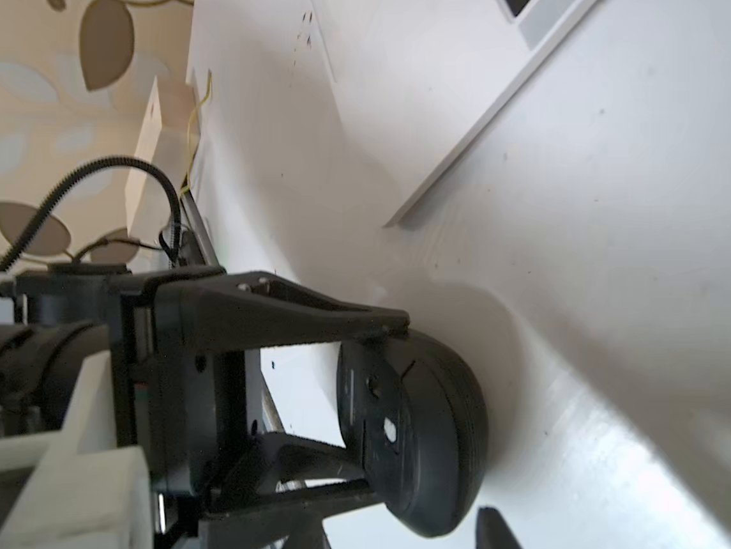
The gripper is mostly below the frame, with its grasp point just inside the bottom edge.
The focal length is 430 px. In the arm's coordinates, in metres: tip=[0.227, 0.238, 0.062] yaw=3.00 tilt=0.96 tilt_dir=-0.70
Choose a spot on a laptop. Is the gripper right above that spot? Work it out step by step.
Laptop: at (449, 2)
Where the gripper would land: (539, 473)
Gap right in the image ≈ -0.035 m
Gap up in the image ≈ 0.149 m
Image right, in the arm's axes = (cos(yaw), sin(yaw)) = (cos(3.00), sin(3.00)) = (-0.990, 0.141)
Image up, in the arm's axes = (-sin(yaw), cos(yaw)) = (-0.141, -0.990)
Move = gap right * image right + gap up * image up = -0.035 * (-0.990, 0.141) + 0.149 * (-0.141, -0.990) = (0.014, -0.152) m
Target = tip + move = (0.227, 0.238) + (0.014, -0.152) = (0.241, 0.086) m
Distance to move = sqrt(0.014^2 + (-0.152)^2) = 0.153 m
Lined up (within 0.02 m)? 0.153 >= 0.02, so no
